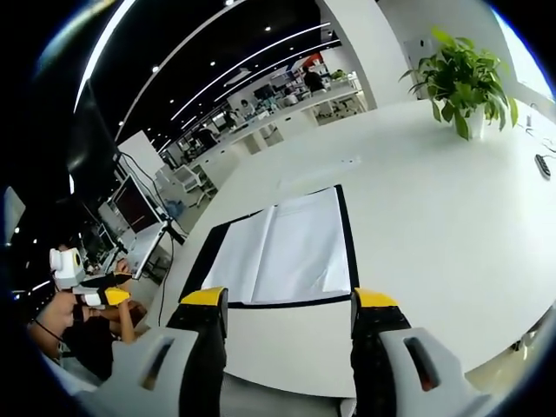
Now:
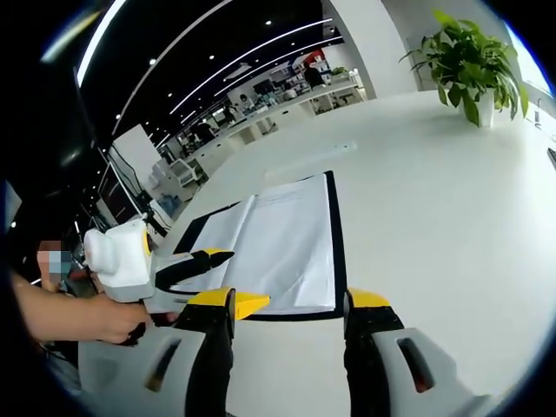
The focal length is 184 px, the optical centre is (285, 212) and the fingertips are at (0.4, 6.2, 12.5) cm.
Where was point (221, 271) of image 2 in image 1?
[254, 271]
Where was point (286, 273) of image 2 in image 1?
[313, 268]
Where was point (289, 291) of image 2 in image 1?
[317, 281]
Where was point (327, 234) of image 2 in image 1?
[341, 238]
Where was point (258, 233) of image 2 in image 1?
[283, 239]
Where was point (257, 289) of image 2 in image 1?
[290, 282]
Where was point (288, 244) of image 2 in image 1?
[311, 246]
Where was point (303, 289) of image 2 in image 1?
[327, 278]
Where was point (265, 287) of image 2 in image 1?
[297, 280]
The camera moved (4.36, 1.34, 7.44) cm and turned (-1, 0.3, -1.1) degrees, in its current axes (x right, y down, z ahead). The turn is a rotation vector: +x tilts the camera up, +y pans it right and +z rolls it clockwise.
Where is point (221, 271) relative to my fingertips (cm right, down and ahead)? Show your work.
Same point in image 1: (254, 271)
Lens distortion: too large to triangulate
Depth by eye ~ 30.5 cm
Right of the camera ~ -11.5 cm
Down from the camera ~ 10.7 cm
Offset = (right, down, depth) - fingertips = (-11.5, 10.7, 30.5) - (0.4, 6.2, 12.5) = (-11.9, 4.5, 18.0) cm
Is that point where the fingertips would close? no
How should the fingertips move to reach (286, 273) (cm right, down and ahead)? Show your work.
Same point in image 1: (313, 268)
Lens distortion: small
Corrected for the turn = (313, 268) rotated by (1, -0.3, 1.1) degrees = (311, 265)
Shift in x = 311 - 286 = 25 px
Pixels from centre = 311 - 285 = 26 px
Depth = (focal length * move right - pixels from centre * move ahead) / shift = (184 * 4.36 - 26 * 7.44) / 25 = (802.24 - 193.44) / 25 = 608.8 / 25 = 24.4 cm
Right of the camera ~ 0.1 cm
Down from the camera ~ 8.4 cm
Offset = (right, down, depth) - fingertips = (0.1, 8.4, 24.4) - (0.4, 6.2, 12.5) = (-0.3, 2.2, 11.9) cm
Is that point where the fingertips would close? no
